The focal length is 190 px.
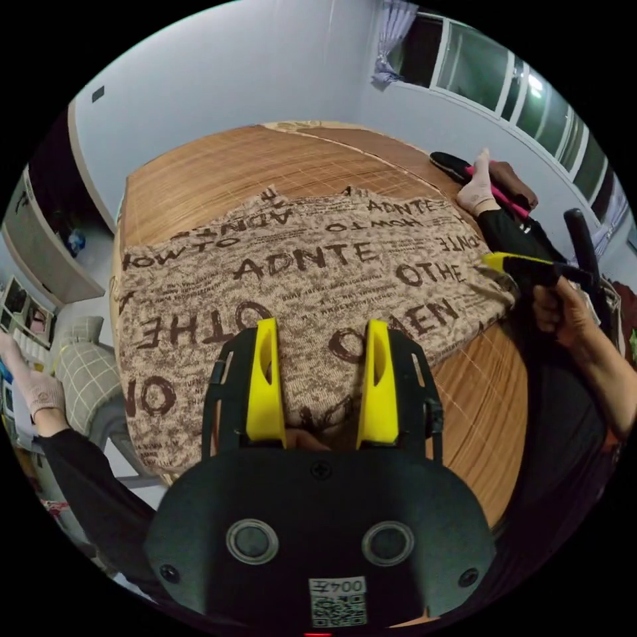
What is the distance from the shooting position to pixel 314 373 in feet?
0.562

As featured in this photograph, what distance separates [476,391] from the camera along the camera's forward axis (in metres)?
0.212

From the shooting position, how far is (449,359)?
0.737ft

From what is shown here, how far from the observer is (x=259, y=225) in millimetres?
301

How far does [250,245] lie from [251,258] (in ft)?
0.114

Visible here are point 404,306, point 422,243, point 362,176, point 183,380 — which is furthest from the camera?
point 362,176

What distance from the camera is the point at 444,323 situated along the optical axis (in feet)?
0.694

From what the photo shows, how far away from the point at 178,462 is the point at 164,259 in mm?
290

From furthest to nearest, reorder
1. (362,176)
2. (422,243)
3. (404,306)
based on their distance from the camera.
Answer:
1. (362,176)
2. (422,243)
3. (404,306)

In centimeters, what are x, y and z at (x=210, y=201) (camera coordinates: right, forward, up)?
(-27.6, 36.0, 30.5)

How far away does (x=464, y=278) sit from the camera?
274 millimetres

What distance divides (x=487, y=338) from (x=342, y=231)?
32.8 cm

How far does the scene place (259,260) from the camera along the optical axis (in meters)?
0.247

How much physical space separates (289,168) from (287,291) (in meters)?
0.524

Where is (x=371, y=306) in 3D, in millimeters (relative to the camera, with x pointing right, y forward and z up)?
(62, 223, 21)

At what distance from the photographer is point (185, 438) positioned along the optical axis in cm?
14.0

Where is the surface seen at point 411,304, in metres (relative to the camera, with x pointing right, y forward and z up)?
(0.120, 0.230, 0.026)

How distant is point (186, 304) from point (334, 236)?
244mm

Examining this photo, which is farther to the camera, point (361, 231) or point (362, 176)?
point (362, 176)

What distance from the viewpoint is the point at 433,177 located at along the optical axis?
64.8 cm

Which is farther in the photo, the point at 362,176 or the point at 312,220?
the point at 362,176

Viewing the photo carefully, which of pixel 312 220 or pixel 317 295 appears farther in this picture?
pixel 312 220

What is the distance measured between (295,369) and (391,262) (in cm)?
22.0
